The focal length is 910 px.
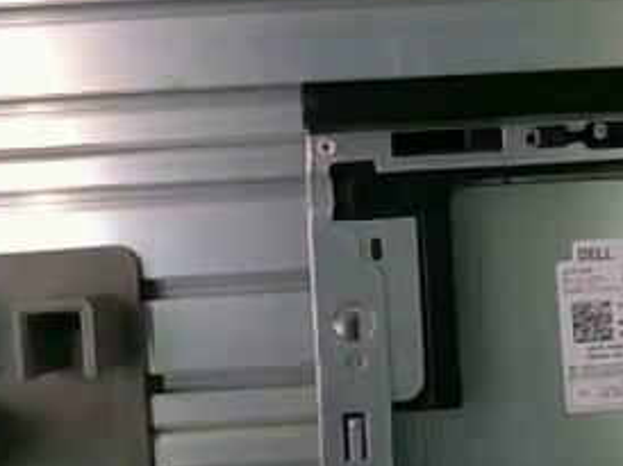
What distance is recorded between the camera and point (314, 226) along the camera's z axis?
210mm

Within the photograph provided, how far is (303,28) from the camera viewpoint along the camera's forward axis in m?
0.383

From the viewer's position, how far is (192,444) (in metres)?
0.378

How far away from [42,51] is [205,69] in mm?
70

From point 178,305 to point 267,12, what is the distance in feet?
0.425

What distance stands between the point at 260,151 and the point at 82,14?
95 millimetres

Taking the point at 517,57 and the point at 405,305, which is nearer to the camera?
the point at 405,305

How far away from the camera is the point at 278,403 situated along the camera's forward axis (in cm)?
37.9

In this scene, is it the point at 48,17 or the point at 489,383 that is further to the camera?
the point at 48,17

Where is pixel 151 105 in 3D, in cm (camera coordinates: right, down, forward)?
(-6.8, -5.4, 38.2)

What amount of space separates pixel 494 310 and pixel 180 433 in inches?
7.72

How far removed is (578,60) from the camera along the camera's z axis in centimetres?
38.3

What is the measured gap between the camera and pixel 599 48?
0.383 meters

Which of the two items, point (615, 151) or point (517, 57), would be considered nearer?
point (615, 151)

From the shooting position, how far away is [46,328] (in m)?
0.352

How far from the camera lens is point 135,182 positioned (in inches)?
15.01

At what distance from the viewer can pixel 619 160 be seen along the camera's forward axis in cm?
21.6

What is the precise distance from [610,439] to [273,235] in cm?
18.8

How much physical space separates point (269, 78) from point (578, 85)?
18.9 cm

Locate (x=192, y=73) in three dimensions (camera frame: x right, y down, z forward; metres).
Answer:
(-0.050, -0.067, 0.383)

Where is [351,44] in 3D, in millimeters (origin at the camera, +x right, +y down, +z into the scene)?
(17, -80, 383)
